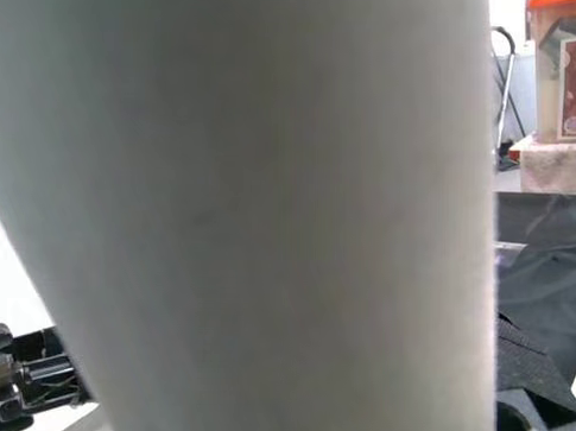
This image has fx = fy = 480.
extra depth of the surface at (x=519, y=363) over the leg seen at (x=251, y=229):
29 mm.
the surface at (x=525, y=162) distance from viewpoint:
1024 mm.
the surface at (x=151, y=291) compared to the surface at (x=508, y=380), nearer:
The surface at (x=151, y=291).
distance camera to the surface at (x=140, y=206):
43 mm.
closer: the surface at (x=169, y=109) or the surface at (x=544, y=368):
The surface at (x=169, y=109).
